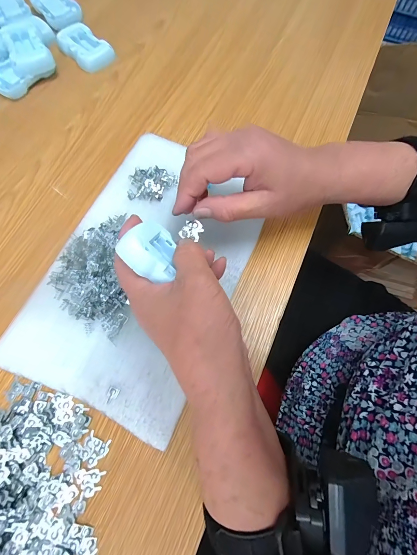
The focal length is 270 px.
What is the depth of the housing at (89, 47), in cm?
40.5
